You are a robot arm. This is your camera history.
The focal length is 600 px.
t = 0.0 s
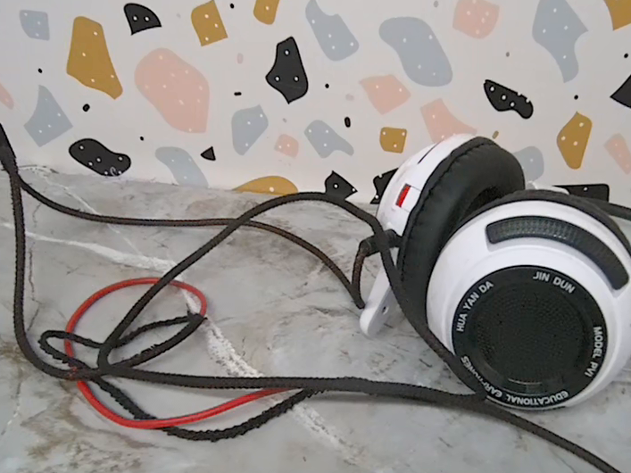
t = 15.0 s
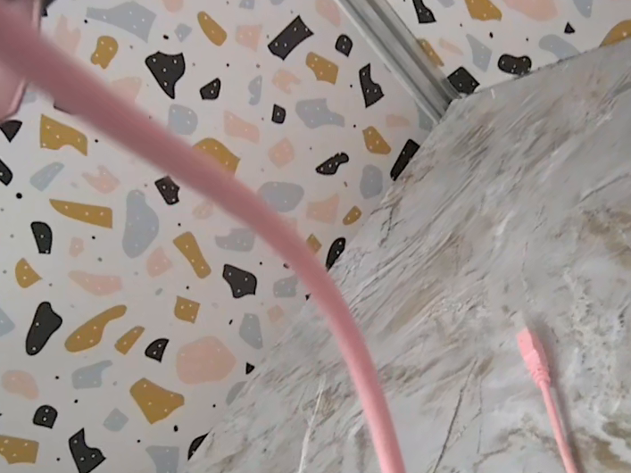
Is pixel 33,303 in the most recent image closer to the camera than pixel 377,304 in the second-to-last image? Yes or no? No
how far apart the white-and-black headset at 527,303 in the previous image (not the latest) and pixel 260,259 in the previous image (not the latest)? Roughly 20.7 centimeters
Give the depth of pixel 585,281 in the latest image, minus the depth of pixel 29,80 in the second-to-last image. -21.6 centimeters
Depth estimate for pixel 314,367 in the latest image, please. Roughly 52.0 centimeters
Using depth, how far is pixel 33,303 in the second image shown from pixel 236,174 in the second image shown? Roughly 23.9 centimeters
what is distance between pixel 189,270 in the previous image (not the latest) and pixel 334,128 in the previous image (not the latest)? Roughly 17.5 centimeters
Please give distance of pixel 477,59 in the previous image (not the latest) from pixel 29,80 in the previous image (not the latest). Roughly 35.0 centimeters
